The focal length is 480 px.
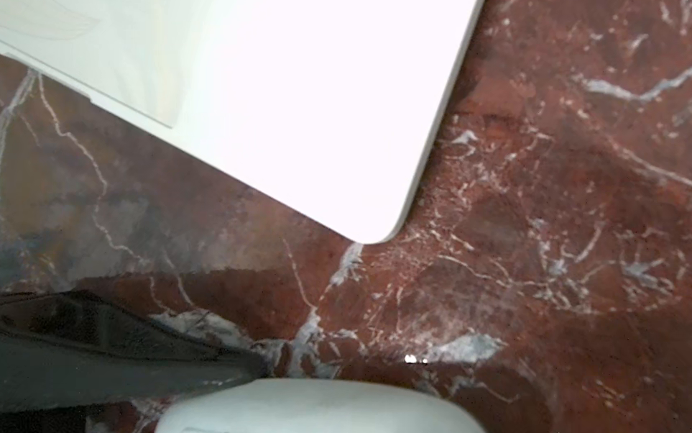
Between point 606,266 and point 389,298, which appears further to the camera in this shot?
point 389,298

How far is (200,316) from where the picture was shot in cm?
18.3

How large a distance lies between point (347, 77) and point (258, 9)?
38mm

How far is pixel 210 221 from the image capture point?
0.18 m

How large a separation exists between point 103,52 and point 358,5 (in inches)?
4.01

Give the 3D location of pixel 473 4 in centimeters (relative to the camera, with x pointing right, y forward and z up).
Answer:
(3.3, 12.0, 5.0)

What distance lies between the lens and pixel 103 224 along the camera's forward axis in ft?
0.69

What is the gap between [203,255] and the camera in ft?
0.60

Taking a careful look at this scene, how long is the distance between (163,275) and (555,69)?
0.15m

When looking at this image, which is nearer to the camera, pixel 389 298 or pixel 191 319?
pixel 389 298

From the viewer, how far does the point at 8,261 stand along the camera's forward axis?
0.24m

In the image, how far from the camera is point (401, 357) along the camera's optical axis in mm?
140

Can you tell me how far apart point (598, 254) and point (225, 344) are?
0.409 feet

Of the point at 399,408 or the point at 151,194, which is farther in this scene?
the point at 151,194

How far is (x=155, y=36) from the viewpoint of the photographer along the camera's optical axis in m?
0.18

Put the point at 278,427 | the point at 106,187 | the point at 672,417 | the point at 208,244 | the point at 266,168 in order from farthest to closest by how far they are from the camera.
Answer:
the point at 106,187
the point at 208,244
the point at 266,168
the point at 278,427
the point at 672,417

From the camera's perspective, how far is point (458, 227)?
131 mm

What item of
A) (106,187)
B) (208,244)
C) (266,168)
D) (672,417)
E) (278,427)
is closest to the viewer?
(672,417)

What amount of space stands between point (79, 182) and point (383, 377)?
0.14 m

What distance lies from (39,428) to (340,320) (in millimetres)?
108

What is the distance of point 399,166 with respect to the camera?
0.13 meters

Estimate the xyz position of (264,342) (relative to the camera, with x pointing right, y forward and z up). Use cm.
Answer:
(-2.4, 16.7, -3.9)

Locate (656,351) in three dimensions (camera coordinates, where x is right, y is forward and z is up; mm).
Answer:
(75, 102, -30)
